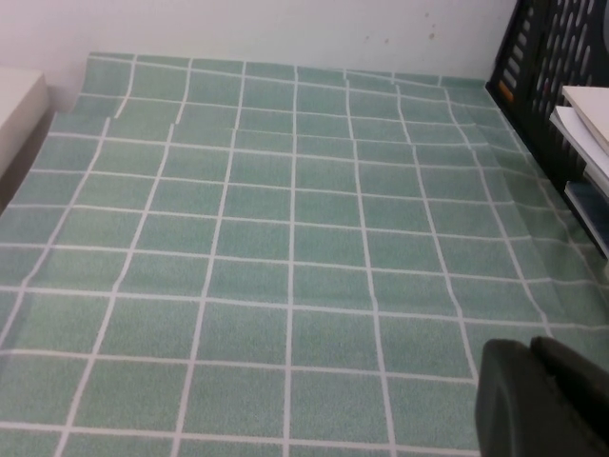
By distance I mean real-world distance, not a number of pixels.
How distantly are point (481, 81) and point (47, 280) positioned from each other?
1.486ft

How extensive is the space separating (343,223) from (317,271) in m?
0.05

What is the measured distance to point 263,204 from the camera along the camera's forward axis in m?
0.39

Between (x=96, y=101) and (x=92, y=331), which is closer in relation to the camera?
(x=92, y=331)

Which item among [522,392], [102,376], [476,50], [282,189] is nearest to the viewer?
[522,392]

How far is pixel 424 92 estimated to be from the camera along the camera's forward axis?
1.832 feet

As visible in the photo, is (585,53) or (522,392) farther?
(585,53)

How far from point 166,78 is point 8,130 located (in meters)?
0.14

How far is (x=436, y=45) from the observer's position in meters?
0.56

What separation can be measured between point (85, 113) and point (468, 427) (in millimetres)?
365

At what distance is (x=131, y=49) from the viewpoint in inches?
21.00

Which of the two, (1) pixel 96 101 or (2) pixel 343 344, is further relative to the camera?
(1) pixel 96 101

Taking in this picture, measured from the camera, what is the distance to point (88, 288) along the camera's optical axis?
0.32 meters

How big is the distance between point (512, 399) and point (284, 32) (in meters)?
0.50

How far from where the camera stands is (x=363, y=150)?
46.5 cm

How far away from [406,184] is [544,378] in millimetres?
343

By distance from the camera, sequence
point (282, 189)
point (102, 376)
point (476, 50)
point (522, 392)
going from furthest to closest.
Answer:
point (476, 50)
point (282, 189)
point (102, 376)
point (522, 392)

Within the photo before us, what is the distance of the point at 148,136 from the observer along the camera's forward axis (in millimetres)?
442

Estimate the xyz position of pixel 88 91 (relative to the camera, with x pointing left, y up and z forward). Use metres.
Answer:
(0.183, 0.120, 0.490)

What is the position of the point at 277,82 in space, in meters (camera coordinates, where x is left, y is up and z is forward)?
(0.027, 0.140, 0.535)

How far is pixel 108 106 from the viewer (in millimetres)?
474

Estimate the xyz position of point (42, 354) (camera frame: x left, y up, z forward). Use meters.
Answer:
(0.126, -0.057, 0.279)

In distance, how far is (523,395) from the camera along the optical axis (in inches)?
3.59
